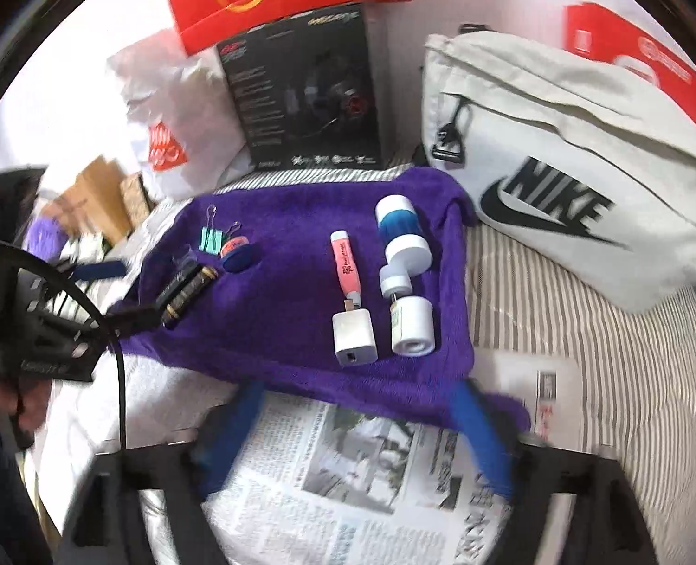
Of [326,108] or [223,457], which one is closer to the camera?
[223,457]

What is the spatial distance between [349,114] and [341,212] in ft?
0.456

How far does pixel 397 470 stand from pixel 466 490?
4.6 centimetres

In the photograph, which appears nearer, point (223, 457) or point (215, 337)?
point (223, 457)

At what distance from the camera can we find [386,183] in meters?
0.278

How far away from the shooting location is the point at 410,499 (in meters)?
0.131

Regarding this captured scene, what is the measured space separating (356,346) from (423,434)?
0.236 feet

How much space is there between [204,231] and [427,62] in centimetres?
30.9

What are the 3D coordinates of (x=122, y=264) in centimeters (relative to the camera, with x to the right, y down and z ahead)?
(-20.6, -2.1, 20.0)

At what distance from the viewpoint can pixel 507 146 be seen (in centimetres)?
19.3

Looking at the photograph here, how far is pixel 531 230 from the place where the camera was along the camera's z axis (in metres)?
0.216

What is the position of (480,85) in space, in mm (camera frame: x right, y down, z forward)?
(114, -179, 190)

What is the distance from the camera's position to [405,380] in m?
0.178

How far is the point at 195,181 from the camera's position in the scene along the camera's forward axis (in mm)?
393

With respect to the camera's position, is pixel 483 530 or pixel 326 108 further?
pixel 326 108

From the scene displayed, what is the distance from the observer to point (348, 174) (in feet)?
1.233

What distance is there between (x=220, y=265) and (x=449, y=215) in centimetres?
23.7

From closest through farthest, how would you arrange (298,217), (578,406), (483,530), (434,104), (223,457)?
(223,457)
(483,530)
(578,406)
(434,104)
(298,217)

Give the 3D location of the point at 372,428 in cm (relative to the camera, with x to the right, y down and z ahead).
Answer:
(1.6, 9.4, 16.6)

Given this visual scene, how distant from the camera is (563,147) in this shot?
160mm

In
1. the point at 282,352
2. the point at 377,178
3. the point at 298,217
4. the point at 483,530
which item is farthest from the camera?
the point at 377,178

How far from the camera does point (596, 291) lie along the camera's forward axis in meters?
0.192

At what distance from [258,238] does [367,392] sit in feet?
0.731
